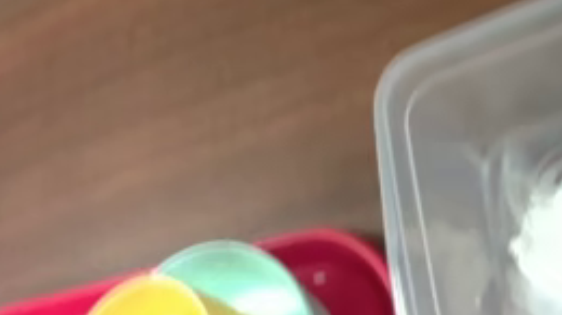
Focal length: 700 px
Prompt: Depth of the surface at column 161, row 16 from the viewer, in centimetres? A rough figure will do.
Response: roughly 48 centimetres

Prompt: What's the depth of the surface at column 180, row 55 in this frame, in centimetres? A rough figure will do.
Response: roughly 46 centimetres

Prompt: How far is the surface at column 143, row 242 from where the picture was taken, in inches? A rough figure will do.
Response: roughly 17 inches

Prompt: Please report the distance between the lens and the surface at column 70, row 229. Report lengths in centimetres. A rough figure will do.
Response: roughly 46 centimetres

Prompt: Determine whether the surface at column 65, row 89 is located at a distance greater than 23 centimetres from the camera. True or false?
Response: true

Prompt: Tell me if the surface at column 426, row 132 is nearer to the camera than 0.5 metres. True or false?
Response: true

